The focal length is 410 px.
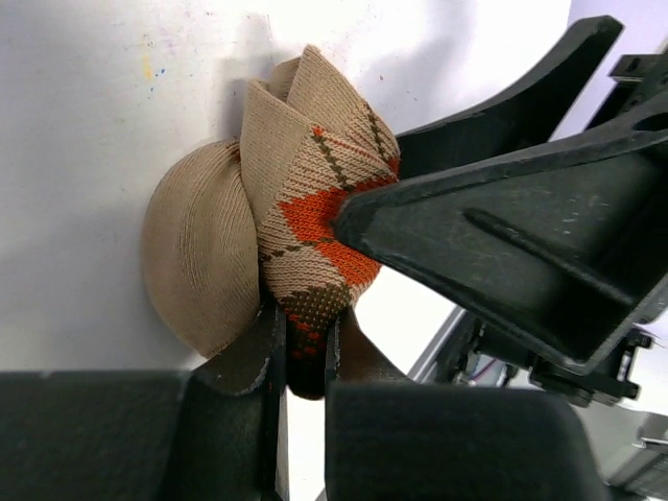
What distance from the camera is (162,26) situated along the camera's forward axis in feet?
0.354

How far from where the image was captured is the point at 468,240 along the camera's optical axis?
10.9cm

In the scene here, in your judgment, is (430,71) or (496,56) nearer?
(430,71)

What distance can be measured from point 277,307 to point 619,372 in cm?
36.8

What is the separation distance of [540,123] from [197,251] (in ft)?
0.459

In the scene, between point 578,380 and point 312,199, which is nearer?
point 312,199

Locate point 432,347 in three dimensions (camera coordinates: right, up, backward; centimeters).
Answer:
(9.2, -8.6, -37.6)

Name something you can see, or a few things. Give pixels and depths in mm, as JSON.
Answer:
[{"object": "argyle sock", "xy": [313, 208], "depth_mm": 120}]

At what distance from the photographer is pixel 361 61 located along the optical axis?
18.1cm

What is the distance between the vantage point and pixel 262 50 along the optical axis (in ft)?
0.447

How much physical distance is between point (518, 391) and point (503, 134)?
0.498ft

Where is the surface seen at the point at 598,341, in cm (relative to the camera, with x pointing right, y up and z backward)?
(7.2, -2.4, -10.9)

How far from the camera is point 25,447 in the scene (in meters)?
0.031

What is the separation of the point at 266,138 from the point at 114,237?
2.01 inches

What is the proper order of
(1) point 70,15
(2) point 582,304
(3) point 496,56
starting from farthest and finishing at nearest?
(3) point 496,56 > (2) point 582,304 > (1) point 70,15

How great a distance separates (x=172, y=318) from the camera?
0.412 ft

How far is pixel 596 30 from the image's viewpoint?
14.9 cm

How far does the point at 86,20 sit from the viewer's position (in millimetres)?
94
